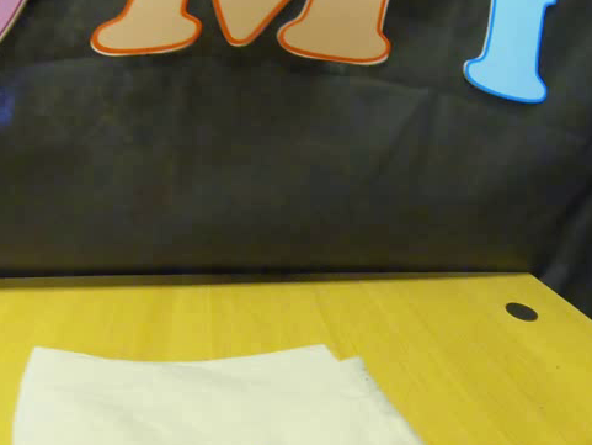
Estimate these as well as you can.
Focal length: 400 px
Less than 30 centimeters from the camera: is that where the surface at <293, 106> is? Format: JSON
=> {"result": false}
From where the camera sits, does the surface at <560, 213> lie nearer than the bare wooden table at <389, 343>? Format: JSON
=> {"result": false}
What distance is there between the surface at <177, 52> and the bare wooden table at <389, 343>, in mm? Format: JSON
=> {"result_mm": 442}
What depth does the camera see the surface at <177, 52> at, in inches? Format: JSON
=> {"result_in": 15.5}
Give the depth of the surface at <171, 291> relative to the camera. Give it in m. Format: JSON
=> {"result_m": 0.483}
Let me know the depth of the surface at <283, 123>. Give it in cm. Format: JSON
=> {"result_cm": 45.3}
